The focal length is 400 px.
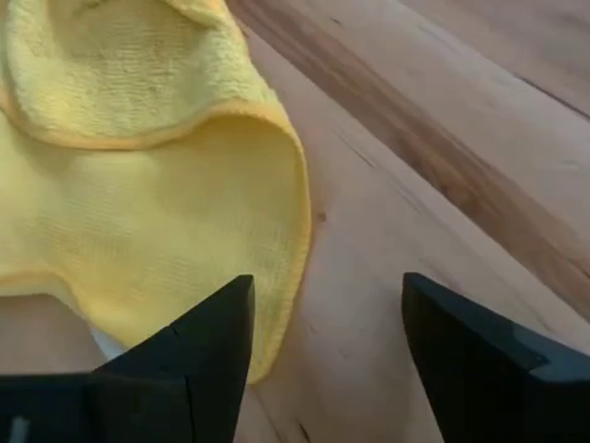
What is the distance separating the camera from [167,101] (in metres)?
0.14

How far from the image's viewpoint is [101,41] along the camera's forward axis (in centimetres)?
15.4

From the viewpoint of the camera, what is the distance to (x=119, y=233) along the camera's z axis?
5.29 inches

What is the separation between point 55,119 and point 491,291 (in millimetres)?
154

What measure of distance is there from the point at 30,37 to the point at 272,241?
0.13 meters

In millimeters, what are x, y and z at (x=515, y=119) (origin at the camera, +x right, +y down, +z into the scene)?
(64, -30, 117)

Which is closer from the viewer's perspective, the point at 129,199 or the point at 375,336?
the point at 375,336

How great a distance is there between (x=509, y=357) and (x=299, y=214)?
0.237 feet

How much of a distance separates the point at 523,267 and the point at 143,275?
112mm

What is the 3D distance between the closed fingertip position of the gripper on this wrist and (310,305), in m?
0.01

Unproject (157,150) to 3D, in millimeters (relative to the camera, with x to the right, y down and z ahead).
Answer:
(-48, -25, 141)

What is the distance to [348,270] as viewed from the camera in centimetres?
11.6

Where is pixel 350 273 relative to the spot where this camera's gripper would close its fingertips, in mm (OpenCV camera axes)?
(7, -4, 6)

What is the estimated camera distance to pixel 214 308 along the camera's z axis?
83mm

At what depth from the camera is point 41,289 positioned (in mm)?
141

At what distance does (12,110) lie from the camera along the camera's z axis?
15.2cm

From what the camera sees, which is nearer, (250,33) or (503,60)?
(503,60)

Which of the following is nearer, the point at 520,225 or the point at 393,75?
the point at 520,225

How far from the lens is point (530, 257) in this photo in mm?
104

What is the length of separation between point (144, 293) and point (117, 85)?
0.258ft

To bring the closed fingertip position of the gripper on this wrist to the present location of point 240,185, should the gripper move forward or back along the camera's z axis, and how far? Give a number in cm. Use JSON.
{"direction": "forward", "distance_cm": 2.3}

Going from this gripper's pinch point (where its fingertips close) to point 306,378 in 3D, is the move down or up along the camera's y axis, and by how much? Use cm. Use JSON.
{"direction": "down", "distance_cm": 2.4}

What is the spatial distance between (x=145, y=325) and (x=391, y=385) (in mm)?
75

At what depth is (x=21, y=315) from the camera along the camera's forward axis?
14.4 cm

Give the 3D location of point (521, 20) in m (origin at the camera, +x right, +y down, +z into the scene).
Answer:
(0.072, -0.064, 0.127)
